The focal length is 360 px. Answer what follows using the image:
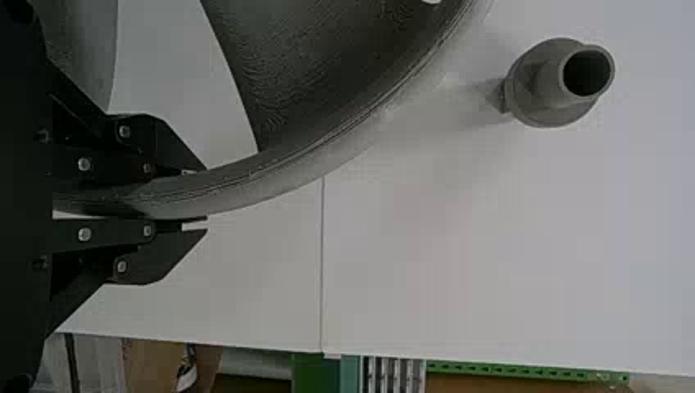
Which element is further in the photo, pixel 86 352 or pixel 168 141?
pixel 86 352

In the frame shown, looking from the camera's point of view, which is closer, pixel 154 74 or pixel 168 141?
pixel 168 141

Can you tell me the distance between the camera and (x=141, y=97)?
38.5cm

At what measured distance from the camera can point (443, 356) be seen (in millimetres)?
403

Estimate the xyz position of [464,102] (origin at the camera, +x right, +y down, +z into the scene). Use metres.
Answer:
(0.118, -0.100, 0.361)

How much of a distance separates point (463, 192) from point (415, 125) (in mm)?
87

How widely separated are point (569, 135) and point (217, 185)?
370 mm

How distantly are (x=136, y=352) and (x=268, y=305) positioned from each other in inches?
22.94

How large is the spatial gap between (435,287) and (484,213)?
9.7 cm

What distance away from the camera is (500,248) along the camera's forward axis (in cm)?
38.0

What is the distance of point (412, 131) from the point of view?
369 millimetres

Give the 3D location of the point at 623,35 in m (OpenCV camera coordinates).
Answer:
(0.271, -0.163, 0.345)

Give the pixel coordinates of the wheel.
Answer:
(287, 176)

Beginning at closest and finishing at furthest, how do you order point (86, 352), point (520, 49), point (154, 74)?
1. point (520, 49)
2. point (154, 74)
3. point (86, 352)

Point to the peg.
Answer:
(566,82)

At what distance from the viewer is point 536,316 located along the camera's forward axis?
1.275ft

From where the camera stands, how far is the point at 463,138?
366 mm

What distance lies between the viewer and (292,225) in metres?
0.392

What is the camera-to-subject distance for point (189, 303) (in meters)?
0.414
